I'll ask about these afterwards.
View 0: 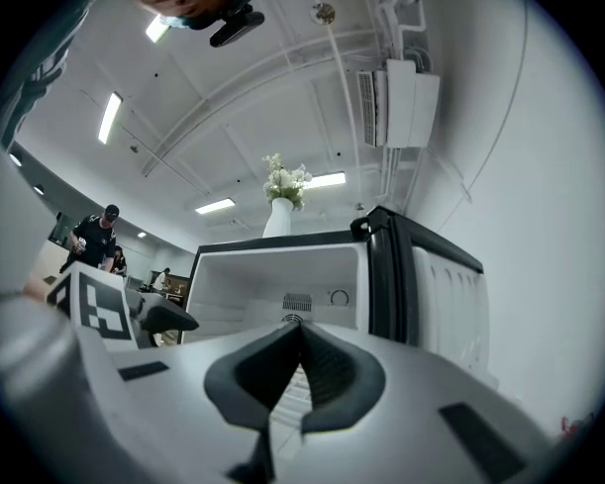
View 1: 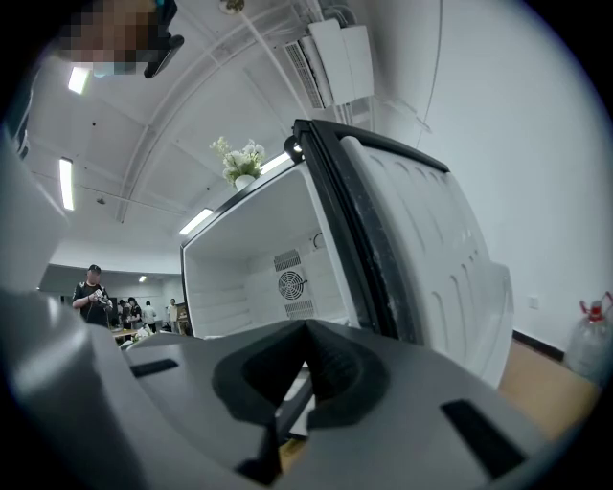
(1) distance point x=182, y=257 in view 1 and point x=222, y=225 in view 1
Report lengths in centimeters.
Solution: 18
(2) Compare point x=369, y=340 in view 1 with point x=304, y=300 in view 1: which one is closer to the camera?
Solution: point x=369, y=340 in view 1
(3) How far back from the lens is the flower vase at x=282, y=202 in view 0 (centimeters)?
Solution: 51
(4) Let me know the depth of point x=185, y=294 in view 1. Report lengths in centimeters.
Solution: 28
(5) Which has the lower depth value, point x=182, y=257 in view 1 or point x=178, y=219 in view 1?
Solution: point x=182, y=257 in view 1
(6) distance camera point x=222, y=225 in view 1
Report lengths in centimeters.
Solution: 26
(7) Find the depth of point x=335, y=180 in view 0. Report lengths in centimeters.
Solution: 206
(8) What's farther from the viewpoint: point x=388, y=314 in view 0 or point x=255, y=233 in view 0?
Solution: point x=255, y=233 in view 0
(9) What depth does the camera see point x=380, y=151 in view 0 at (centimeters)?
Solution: 204
